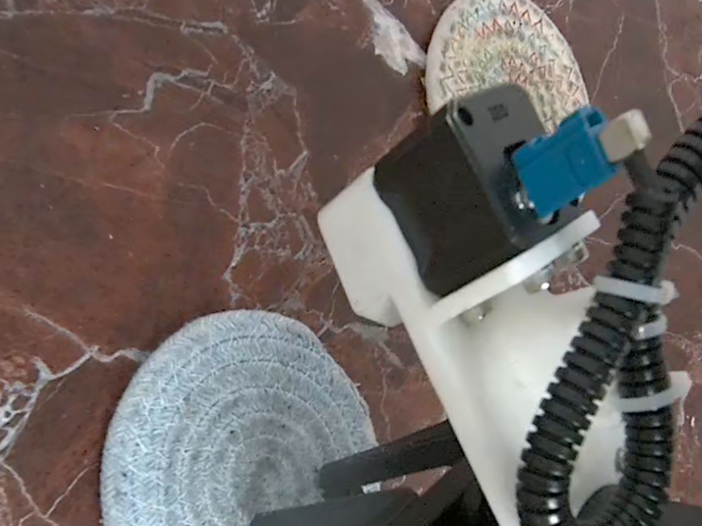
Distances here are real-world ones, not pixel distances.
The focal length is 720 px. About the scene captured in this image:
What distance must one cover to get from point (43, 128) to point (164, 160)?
0.039 metres

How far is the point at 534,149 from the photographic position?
0.143m

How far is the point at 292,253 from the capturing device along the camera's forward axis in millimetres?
273

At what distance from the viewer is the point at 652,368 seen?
132 mm

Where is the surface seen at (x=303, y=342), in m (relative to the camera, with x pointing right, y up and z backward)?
(-0.017, -0.028, -0.260)

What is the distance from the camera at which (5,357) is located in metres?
0.208

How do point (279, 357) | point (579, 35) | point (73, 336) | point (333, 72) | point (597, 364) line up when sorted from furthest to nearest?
1. point (579, 35)
2. point (333, 72)
3. point (279, 357)
4. point (73, 336)
5. point (597, 364)

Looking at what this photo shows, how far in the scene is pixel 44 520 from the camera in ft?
0.667

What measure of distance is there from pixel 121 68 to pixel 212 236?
0.058m

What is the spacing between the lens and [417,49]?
1.083 feet

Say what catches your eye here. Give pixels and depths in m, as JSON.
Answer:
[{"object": "spiral coaster", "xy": [502, 56], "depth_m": 0.352}]

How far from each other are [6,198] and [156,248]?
0.153 feet

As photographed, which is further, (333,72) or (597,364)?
(333,72)

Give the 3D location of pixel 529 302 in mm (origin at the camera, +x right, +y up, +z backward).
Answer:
(38, -9, -155)

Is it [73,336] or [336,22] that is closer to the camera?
[73,336]

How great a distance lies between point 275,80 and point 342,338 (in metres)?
0.094

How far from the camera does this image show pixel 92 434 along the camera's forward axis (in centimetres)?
21.7

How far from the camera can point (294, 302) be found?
0.269 metres
